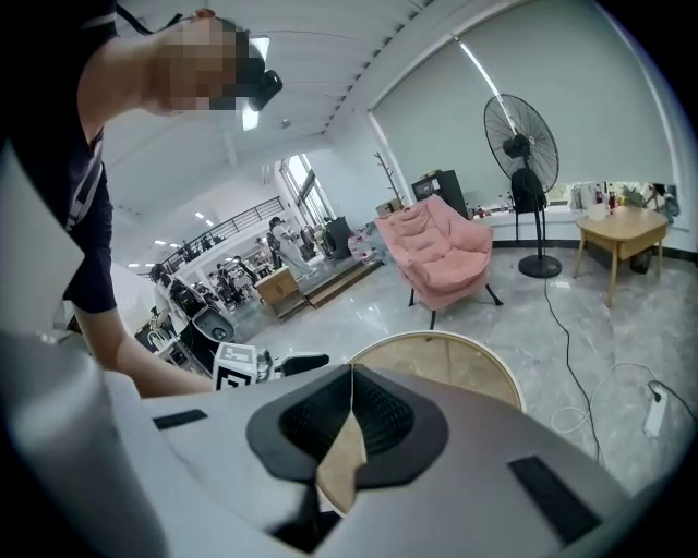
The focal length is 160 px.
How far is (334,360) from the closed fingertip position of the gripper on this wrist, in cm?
142.0

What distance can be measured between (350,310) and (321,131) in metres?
3.597

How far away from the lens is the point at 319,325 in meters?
2.060

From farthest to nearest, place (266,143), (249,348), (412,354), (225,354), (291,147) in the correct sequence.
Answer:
(291,147)
(266,143)
(412,354)
(249,348)
(225,354)

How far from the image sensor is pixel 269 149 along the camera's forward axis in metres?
2.391

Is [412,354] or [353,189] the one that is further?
[353,189]

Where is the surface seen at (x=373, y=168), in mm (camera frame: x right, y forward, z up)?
(393, 2606, 2050)

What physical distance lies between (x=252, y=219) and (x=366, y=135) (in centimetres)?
602.1

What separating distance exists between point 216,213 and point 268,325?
6058 millimetres

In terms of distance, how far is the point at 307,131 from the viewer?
2.472 m

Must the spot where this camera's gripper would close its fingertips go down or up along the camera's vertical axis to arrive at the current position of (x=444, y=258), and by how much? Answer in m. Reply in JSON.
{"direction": "up", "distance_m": 0.235}

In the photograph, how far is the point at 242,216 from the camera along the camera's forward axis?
596.8cm

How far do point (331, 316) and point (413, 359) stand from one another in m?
1.634

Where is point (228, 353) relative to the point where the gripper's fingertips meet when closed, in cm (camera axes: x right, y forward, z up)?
(-18.4, 10.1, -5.8)

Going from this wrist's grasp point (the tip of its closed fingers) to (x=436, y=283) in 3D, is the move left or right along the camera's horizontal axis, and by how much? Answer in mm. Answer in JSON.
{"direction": "right", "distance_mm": 510}

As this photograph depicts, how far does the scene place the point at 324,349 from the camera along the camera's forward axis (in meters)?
1.557

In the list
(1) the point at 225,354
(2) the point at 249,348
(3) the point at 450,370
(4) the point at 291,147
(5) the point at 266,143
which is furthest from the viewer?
(4) the point at 291,147

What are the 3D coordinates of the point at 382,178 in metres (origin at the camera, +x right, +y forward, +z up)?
(0.539, 2.597, 1.836)

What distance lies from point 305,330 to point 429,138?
10.360ft

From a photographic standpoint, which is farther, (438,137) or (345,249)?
(345,249)

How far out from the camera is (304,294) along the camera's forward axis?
111.06 inches

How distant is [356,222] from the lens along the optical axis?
3.906m

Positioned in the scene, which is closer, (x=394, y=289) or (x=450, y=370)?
(x=450, y=370)

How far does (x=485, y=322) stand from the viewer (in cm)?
94.8

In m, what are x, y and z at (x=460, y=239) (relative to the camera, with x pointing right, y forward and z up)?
(0.802, 1.062, 0.315)

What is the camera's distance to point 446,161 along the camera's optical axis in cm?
177.7

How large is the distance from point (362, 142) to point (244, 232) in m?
6.124
